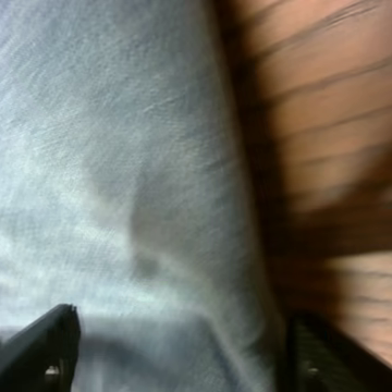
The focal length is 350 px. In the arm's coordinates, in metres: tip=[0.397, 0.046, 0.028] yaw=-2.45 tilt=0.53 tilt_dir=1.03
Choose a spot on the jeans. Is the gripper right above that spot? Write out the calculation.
Jeans: at (77, 186)
Where the gripper would land: (217, 269)
Offset right in the picture ≈ -0.057 m
Offset up in the picture ≈ 0.011 m
Picture right, in the arm's axes = (cos(yaw), sin(yaw)) = (cos(-2.45), sin(-2.45)) = (-0.770, -0.638)
Picture up, in the arm's axes = (-sin(yaw), cos(yaw)) = (0.638, -0.770)
Move = offset right * picture right + offset up * picture up = -0.057 * (-0.770, -0.638) + 0.011 * (0.638, -0.770) = (0.051, 0.028) m
Target = tip + move = (0.397, 0.046) + (0.051, 0.028) = (0.448, 0.074) m
Length of the move = sqrt(0.051^2 + 0.028^2) = 0.058 m
Lined up (within 0.02 m)? 0.058 >= 0.02, so no
